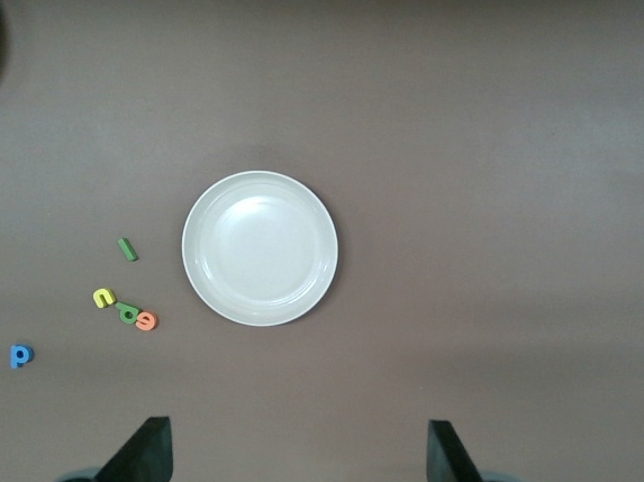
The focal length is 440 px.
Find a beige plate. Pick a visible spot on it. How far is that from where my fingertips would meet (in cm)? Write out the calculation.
Where the fingertips would meet: at (303, 429), depth ≈ 16.4 cm
Beige plate: at (259, 248), depth ≈ 57.3 cm
Forward = object depth - fingertip depth = 57.3 - 16.4 = 40.9 cm
Right of the fingertips ≈ -8.5 cm
Down from the fingertips ≈ -8.9 cm
Distance = sqrt(forward^2 + right^2 + down^2) = sqrt(40.9^2 + (-8.5)^2 + (-8.9)^2) = 42.7 cm
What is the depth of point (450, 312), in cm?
58.2
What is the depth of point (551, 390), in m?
0.593
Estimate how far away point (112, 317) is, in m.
0.597
